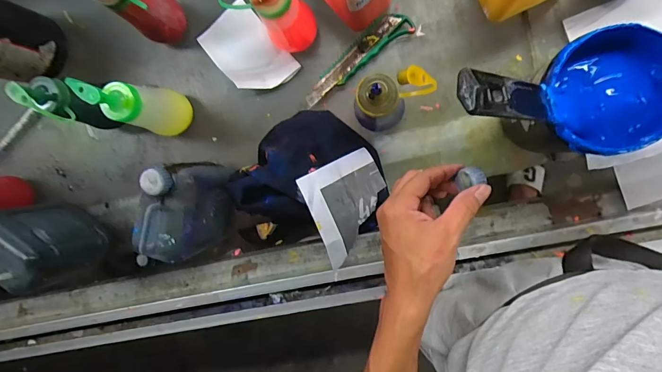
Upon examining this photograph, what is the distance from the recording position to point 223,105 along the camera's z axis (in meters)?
0.527

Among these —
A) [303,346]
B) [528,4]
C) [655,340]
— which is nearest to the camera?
[655,340]

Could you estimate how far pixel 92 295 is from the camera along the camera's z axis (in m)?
0.567

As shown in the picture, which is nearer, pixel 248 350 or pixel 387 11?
pixel 387 11

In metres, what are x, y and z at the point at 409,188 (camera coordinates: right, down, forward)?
(0.072, 0.002, 0.341)

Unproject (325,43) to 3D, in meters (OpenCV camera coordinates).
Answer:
(-0.008, -0.196, 0.506)

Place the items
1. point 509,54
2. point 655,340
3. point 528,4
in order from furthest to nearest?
point 509,54 > point 528,4 > point 655,340

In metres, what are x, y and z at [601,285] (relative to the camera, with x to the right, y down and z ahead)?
(0.224, 0.083, 0.307)

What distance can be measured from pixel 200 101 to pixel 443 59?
33.9 cm

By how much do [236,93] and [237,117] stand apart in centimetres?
3.3

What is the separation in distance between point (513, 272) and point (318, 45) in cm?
37.3

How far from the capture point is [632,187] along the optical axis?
0.456 meters

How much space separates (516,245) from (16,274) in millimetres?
604

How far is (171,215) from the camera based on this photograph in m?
0.397

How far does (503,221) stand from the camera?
489 millimetres

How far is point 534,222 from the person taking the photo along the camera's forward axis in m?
0.481

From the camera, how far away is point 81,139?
0.550 metres

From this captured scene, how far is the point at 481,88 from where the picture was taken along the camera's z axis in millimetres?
213

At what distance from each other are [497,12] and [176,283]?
56.1 centimetres

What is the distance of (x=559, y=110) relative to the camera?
30.8 cm

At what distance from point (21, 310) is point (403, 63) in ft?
2.330

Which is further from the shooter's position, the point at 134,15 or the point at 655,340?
the point at 134,15
